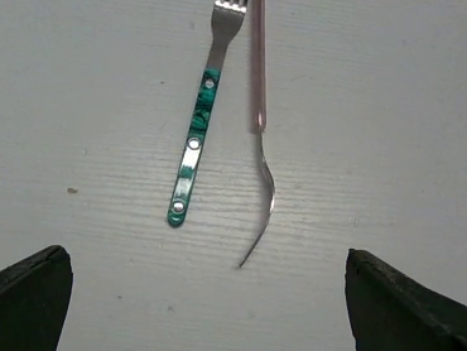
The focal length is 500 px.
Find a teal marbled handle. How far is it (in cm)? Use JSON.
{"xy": [196, 140], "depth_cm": 34.6}
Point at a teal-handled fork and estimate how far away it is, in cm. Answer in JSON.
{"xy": [229, 11], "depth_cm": 37.7}
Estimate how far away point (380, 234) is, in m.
0.353
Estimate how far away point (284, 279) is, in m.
0.340
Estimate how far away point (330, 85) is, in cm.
37.3
